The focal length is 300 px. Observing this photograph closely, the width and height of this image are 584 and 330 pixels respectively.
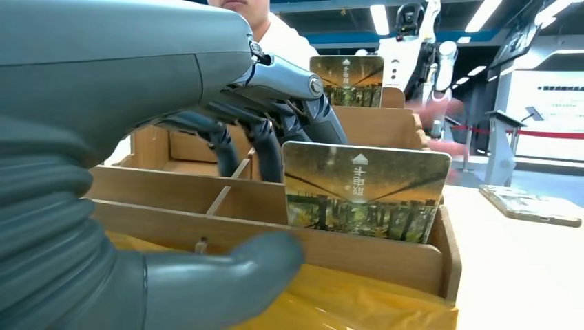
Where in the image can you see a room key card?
(365, 190)

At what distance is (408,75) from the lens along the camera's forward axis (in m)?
2.14
